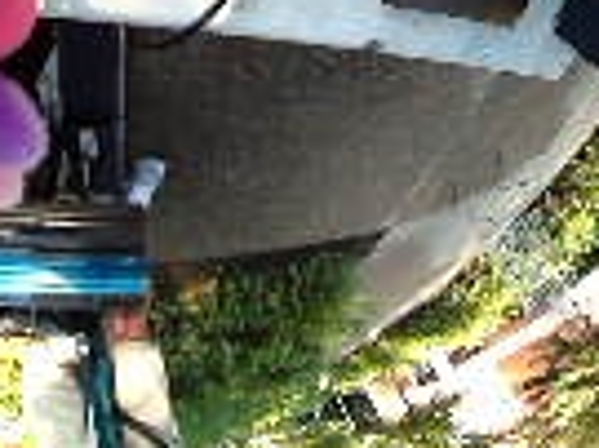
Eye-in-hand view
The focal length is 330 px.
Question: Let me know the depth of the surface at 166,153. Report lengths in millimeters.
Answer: 1124

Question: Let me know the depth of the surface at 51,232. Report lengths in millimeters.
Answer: 282

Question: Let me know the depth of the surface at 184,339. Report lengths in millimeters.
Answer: 1769

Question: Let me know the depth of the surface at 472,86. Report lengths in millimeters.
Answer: 1387

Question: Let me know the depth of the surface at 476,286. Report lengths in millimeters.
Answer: 4765

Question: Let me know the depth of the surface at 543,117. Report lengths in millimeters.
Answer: 1998

